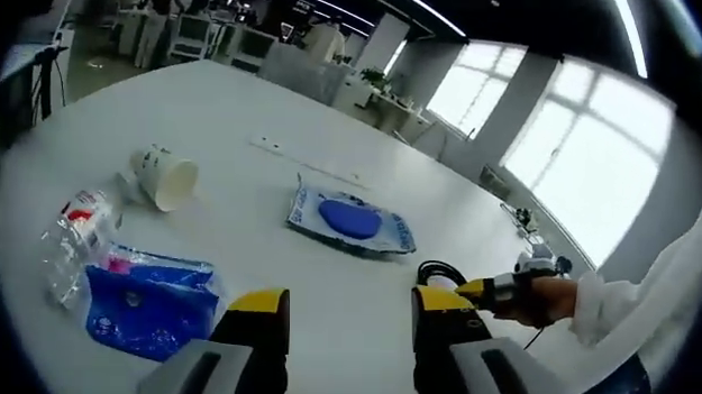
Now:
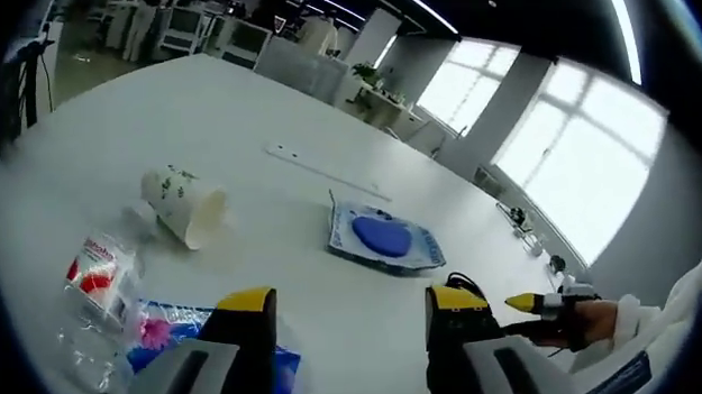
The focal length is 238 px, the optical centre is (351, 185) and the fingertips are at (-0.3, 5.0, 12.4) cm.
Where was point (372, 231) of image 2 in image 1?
[338, 213]
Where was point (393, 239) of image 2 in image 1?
[361, 222]
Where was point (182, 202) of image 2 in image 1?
[155, 170]
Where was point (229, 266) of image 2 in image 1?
[192, 228]
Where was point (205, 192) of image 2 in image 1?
[174, 161]
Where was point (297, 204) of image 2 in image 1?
[267, 186]
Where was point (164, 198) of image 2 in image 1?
[144, 167]
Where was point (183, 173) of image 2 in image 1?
[162, 150]
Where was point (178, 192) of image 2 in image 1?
[154, 162]
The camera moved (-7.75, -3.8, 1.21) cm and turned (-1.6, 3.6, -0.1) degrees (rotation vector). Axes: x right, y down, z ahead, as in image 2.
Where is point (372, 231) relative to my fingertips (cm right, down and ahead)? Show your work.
In image 1: (338, 213)
Lens distortion: small
Corrected for the turn = (338, 213) rotated by (1.6, -3.6, 0.1) degrees = (323, 206)
Disparity in x = 323 - 372 = -49 px
Pixels from centre = 323 - 351 = -28 px
Depth = (focal length · move right - pixels from centre · move ahead) / disparity = (238 · (-7.75) - (-28) · 1.21) / (-49) = (-1844.5 - (-33.88)) / (-49) = -1810.62 / (-49) = 37.0 cm
Right of the camera = (x - centre x) · depth / focal length = (372 - 351) · 37.0 / 238 = 3.3 cm
Down from the camera = (y - centre y) · depth / focal length = (231 - 185) · 37.0 / 238 = 7.2 cm
From the fingertips = (right, down, depth) - fingertips = (3.3, 7.2, 37.0) - (-0.3, 5.0, 12.4) = (3.6, 2.2, 24.6) cm
Would closing now pinch that exact spot? no
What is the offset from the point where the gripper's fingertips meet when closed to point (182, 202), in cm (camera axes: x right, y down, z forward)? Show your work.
In image 1: (155, 170)
Lens distortion: too large to triangulate
Depth by eye ≈ 16.9 cm
Right of the camera ≈ -14.8 cm
Down from the camera ≈ 1.5 cm
From the fingertips = (right, down, depth) - fingertips = (-14.8, 1.5, 16.9) - (-0.3, 5.0, 12.4) = (-14.5, -3.5, 4.5) cm
Would closing now pinch that exact spot? no
